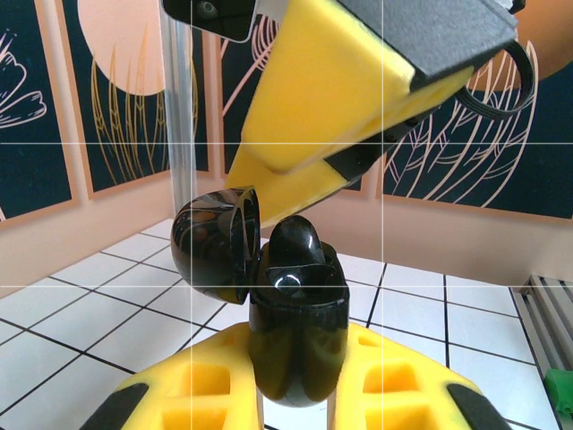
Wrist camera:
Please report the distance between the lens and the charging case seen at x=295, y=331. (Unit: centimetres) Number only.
6.3

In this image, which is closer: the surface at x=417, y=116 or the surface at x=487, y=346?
surface at x=417, y=116

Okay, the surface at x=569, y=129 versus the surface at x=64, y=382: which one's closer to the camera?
surface at x=64, y=382

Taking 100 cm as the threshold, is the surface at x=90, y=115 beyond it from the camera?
No.

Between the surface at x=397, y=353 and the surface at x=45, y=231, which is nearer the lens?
surface at x=397, y=353

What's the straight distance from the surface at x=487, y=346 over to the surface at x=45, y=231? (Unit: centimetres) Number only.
66.4

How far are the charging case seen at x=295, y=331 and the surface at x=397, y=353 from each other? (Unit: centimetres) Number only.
2.5

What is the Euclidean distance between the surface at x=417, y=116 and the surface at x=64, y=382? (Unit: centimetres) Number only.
42.7

